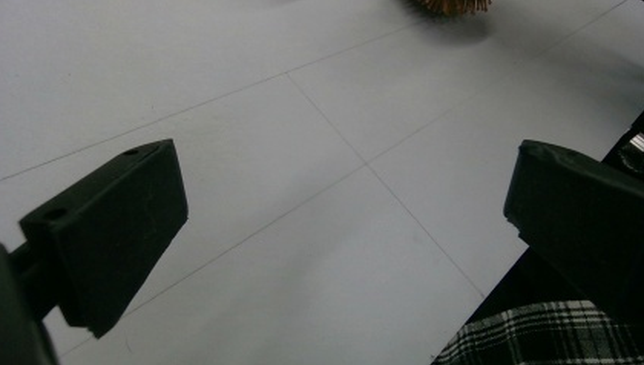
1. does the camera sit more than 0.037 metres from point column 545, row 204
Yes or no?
Yes
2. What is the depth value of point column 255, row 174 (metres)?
0.199 metres
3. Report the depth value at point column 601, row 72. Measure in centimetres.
35.6 centimetres
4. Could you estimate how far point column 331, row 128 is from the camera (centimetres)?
23.1 centimetres
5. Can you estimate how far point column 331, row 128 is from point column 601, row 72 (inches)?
13.0 inches
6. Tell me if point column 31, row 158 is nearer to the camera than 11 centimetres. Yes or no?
No
